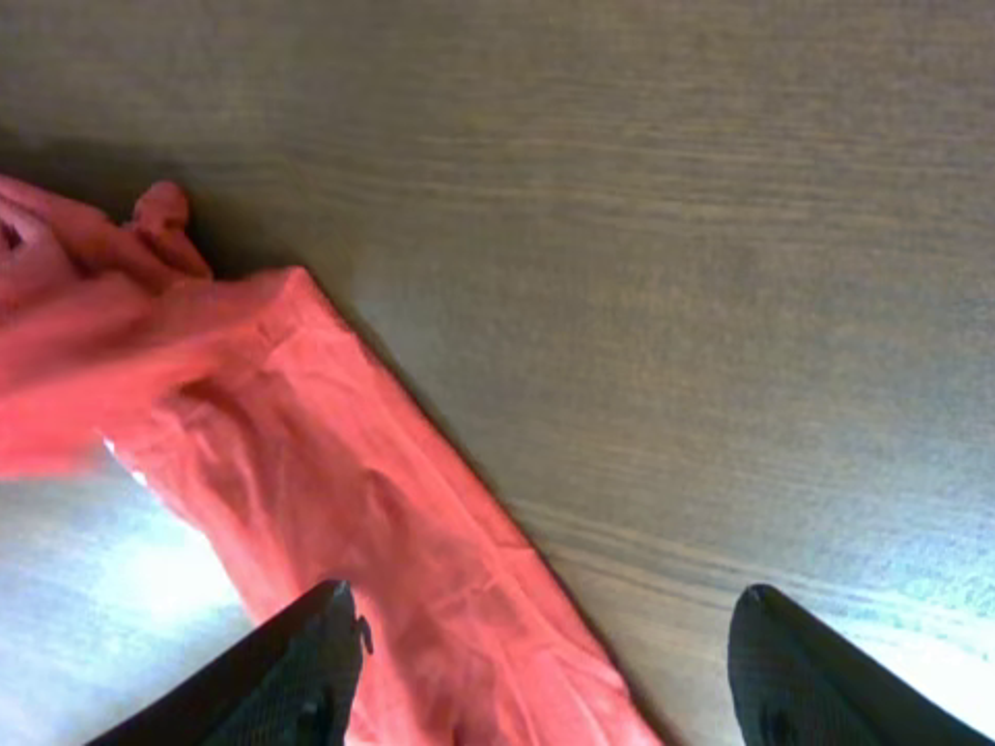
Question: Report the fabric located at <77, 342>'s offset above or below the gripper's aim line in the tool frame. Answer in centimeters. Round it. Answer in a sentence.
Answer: For the arm to point straight at the fabric located at <77, 342>, its up/down shift in gripper coordinates is 4 cm down.

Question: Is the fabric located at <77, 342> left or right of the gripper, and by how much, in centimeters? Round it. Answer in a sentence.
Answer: I need to move sideways to line up with the fabric located at <77, 342>, and the move is 22 cm left.

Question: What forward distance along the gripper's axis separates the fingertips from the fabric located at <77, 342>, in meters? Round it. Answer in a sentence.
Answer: Measured along the approach axis, the fingertips are short of the fabric located at <77, 342> by 0.21 m.

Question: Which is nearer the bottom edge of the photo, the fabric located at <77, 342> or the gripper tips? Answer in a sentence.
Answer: The gripper tips are nearer the bottom of the photo than the fabric located at <77, 342>.

